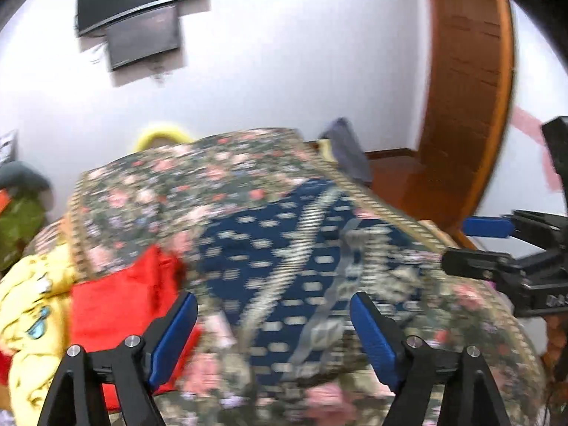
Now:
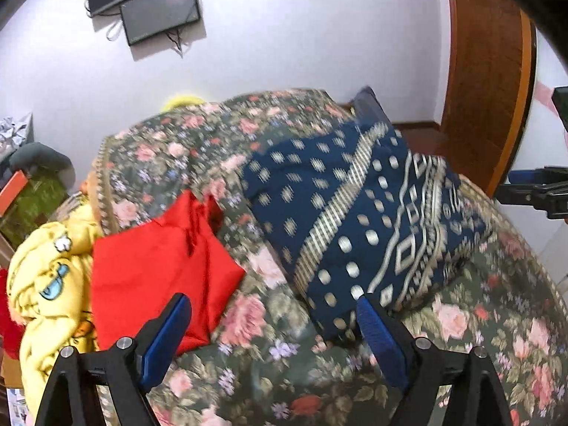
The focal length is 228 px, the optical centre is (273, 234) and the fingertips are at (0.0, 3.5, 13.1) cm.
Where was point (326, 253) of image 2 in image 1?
[259, 331]
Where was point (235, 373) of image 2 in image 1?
[198, 416]
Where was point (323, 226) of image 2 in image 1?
[257, 307]
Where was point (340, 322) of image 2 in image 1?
[275, 387]
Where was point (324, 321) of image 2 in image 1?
[264, 384]
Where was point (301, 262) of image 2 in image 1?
[243, 338]
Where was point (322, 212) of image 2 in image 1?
[259, 297]
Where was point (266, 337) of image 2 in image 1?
[222, 389]
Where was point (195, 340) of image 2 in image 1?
[163, 386]
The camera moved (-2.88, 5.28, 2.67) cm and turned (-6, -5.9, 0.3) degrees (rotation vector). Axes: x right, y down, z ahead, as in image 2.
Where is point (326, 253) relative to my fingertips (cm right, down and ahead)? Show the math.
Match in image 1: (259, 331)
Lens distortion: too large to triangulate
Depth ~ 16.6 cm
Right of the camera = (x - centre x) * depth / focal length = (326 - 273) * 16.6 / 228 = 3.9 cm
Down from the camera = (y - centre y) * depth / focal length = (253 - 234) * 16.6 / 228 = 1.4 cm
Offset = (right, down, depth) - fingertips = (3.9, 1.4, 16.6) - (0.0, 3.5, 13.1) = (3.9, -2.1, 3.5) cm
Between the fingers? no
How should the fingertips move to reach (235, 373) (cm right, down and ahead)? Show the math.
Match in image 1: (198, 416)
Lens distortion: too large to triangulate
Depth ~ 19.0 cm
Right of the camera ~ -3.7 cm
Down from the camera ~ 13.5 cm
Offset = (right, down, depth) - fingertips = (-3.7, 13.5, 19.0) - (0.0, 3.5, 13.1) = (-3.7, 10.0, 5.9) cm
Between the fingers? no
